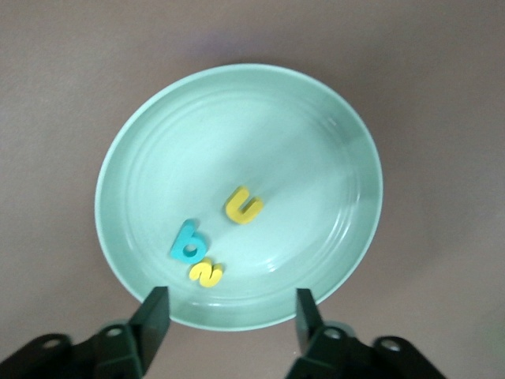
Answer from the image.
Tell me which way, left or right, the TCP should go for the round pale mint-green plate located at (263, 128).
right
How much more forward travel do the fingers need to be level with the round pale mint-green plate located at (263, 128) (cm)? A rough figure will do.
6cm
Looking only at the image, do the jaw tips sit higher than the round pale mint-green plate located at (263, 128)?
no
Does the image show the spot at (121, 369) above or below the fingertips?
below
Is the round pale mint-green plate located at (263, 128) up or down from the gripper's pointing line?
up
